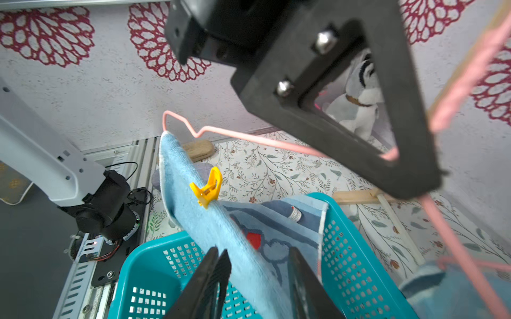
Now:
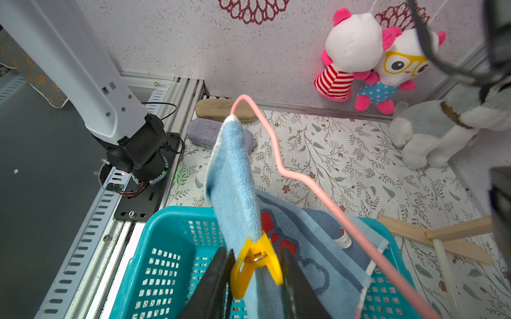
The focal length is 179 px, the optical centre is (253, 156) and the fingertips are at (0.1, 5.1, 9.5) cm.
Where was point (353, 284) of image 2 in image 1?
[311, 245]
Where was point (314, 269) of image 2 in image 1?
[278, 245]
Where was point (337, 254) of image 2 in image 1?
[293, 227]
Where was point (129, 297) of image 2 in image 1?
out of view
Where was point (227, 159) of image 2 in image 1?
[174, 170]
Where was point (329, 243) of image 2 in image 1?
[286, 221]
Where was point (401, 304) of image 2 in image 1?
[352, 246]
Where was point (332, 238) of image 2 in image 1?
[287, 217]
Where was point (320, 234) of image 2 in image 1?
[277, 217]
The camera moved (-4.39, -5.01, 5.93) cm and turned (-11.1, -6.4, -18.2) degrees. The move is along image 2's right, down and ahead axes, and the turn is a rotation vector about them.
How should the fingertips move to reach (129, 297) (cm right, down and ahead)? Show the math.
Match in image 1: out of view, so can't triangulate
Estimated depth ≈ 19.7 cm
Right of the camera ≈ -13.7 cm
Down from the camera ≈ 14.6 cm
Offset = (right, down, depth) - fingertips = (-13.7, 14.6, 19.7) - (0.1, 5.1, 9.5) = (-13.8, 9.5, 10.2) cm
If I closed now, would that point be between the fingertips? no
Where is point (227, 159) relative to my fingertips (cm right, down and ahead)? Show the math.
Match in image 1: (174, 170)
Lens distortion: small
Without the rotation = (174, 170) rotated by (11.1, 6.4, 18.2) degrees = (201, 114)
Shift in y = 114 - 159 = -45 px
Pixels from centre = 114 - 156 = -42 px
Depth = (focal length × move down - pixels from centre × move ahead) / shift = (179 × (-5.01) - (-42) × 5.93) / (-45) = (-896.79 - (-249.06)) / (-45) = -647.73 / (-45) = 14.4 cm
Right of the camera = (x - centre x) × depth / focal length = (227 - 253) × 14.4 / 179 = -2.1 cm
Down from the camera = (y - centre y) × depth / focal length = (159 - 156) × 14.4 / 179 = 0.2 cm
Offset = (right, down, depth) - fingertips = (-2.1, 0.2, 14.4) - (0.1, 5.1, 9.5) = (-2.2, -4.9, 4.9) cm
If I closed now, would that point be between the fingertips? no
